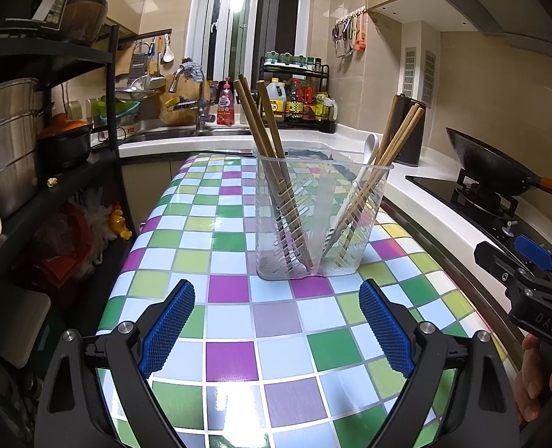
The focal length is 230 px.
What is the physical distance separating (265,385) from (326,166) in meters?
0.214

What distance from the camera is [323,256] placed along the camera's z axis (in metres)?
0.275

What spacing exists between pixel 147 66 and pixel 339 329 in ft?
4.983

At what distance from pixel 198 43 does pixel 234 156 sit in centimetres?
105.6

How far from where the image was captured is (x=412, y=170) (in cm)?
63.3

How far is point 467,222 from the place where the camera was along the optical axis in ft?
1.128

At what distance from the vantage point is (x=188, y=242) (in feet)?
1.055

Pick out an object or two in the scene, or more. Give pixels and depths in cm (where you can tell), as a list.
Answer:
- white spoon (369, 147)
- clear plastic utensil holder (319, 215)
- checkered tabletop (240, 329): 21.4 cm

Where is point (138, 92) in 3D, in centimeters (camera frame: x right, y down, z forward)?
(-72.3, -68.2, 87.2)

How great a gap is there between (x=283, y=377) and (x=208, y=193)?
0.400 m

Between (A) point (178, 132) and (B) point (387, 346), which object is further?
(A) point (178, 132)

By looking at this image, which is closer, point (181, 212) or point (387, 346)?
point (387, 346)

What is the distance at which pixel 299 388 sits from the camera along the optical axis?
160mm

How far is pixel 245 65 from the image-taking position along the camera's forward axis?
1168 mm

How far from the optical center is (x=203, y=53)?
109.1 centimetres

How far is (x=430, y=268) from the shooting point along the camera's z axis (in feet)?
0.963

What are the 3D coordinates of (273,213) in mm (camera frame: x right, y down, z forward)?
(-2, -11, 235)

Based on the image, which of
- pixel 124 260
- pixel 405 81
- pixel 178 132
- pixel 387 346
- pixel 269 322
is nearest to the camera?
pixel 387 346
